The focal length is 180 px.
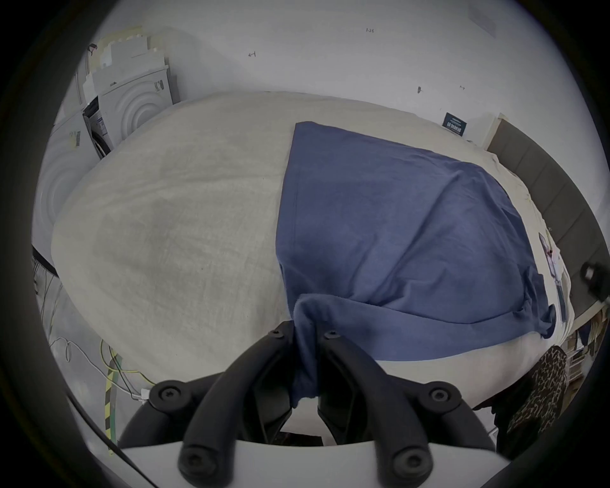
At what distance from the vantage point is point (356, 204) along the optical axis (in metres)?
0.223

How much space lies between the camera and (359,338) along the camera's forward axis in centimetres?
13.5

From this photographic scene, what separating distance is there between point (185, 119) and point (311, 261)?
712 mm

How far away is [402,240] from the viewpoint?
19.3 cm

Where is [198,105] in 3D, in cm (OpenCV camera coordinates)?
(-50.4, -65.4, 58.0)

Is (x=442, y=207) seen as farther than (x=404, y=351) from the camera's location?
Yes

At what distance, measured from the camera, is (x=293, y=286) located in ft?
0.512

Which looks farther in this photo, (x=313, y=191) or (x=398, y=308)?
(x=313, y=191)

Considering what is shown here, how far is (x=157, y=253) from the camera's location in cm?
16.6

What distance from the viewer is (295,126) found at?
0.345 meters

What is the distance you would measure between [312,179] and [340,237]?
0.108m

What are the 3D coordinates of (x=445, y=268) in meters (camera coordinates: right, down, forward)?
(0.176, 0.030, 0.181)

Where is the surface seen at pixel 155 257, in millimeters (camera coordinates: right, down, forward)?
(-176, 15, 163)

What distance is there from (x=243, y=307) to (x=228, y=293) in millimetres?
19

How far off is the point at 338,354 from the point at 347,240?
13.5cm

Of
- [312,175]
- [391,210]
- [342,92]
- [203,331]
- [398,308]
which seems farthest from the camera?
[342,92]

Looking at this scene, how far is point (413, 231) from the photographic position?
204mm

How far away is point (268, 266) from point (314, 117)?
452 millimetres

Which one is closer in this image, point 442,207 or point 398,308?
point 398,308

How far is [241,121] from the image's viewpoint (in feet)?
1.266

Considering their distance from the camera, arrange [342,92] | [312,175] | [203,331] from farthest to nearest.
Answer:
[342,92], [312,175], [203,331]

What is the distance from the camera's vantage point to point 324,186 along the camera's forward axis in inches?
9.45

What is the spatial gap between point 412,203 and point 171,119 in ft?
2.956
